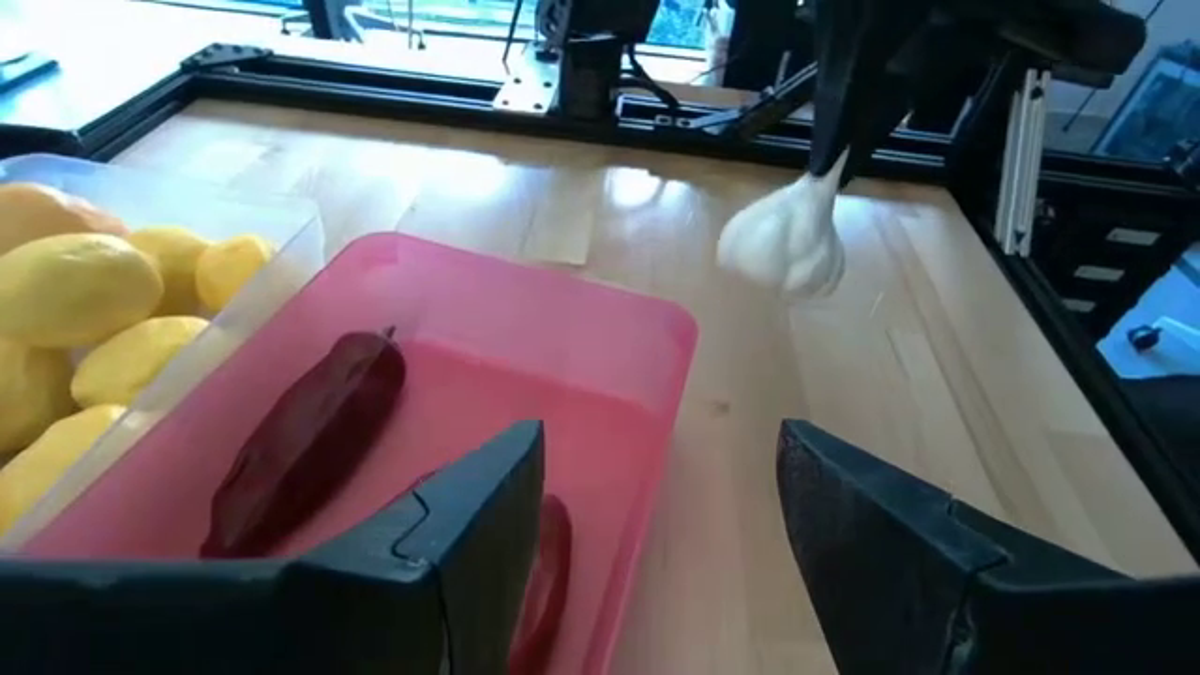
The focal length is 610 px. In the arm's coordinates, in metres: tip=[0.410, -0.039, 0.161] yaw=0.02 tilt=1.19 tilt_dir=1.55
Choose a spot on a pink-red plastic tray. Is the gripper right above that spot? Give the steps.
Pink-red plastic tray: pixel (542, 375)
Where the gripper would land: below the image
Gap right in the image ≈ -0.032 m
Gap up in the image ≈ 0.177 m
Image right, in the arm's axes = (cos(yaw), sin(yaw)) = (cos(0.02), sin(0.02)) = (1.000, 0.020)
Image up, in the arm's axes = (-sin(yaw), cos(yaw)) = (-0.020, 1.000)
Move = gap right × image right + gap up × image up = -0.032 × (1.000, 0.020) + 0.177 × (-0.020, 1.000) = (-0.036, 0.176) m
Goal = tip + move = (0.410, -0.039) + (-0.036, 0.176) = (0.374, 0.137) m
Length of the move = √((-0.036)² + 0.176²) = 0.180 m
Lined up (within 0.02 m)? 0.180 ≥ 0.02, so no
